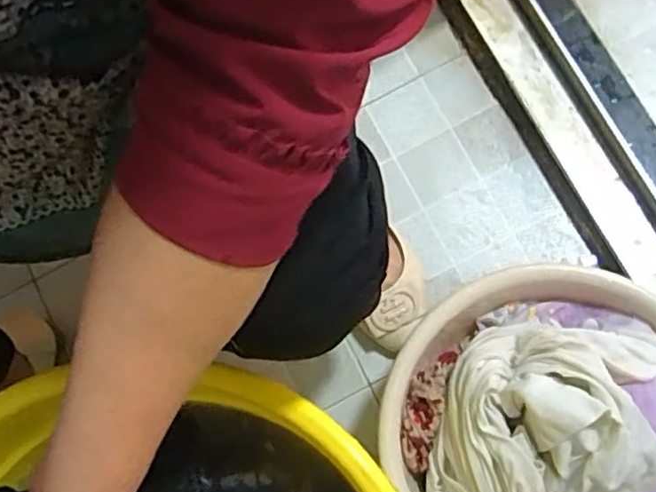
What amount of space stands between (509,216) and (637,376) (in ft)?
0.824

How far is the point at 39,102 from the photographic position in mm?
366

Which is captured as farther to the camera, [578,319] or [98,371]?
[578,319]

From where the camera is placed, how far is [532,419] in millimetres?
545

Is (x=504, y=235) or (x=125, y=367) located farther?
(x=504, y=235)

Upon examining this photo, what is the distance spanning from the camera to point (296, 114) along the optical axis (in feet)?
0.794

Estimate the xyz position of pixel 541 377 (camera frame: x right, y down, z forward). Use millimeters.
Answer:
(186, 116, 550)

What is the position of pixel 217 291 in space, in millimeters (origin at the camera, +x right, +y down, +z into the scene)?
(-45, 20, 273)

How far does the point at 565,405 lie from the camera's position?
1.744ft

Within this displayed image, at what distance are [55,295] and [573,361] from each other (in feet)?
1.985

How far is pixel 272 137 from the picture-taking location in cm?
24.3

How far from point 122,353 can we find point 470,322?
0.462 metres

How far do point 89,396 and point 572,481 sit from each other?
0.446 metres

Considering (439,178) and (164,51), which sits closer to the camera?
(164,51)

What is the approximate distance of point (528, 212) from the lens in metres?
0.754

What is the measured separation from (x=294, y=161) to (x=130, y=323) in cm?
9.4

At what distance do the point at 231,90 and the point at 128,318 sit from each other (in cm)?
10.1

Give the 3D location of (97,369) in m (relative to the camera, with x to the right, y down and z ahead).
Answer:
(-0.096, 0.053, 0.276)

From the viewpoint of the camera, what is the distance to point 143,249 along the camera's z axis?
26.7 cm

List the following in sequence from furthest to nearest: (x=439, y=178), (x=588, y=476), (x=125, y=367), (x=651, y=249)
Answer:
(x=439, y=178)
(x=651, y=249)
(x=588, y=476)
(x=125, y=367)

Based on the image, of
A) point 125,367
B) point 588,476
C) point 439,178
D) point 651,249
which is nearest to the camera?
point 125,367

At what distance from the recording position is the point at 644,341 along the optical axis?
58.4 cm

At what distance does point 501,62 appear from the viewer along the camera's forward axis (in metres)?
0.784
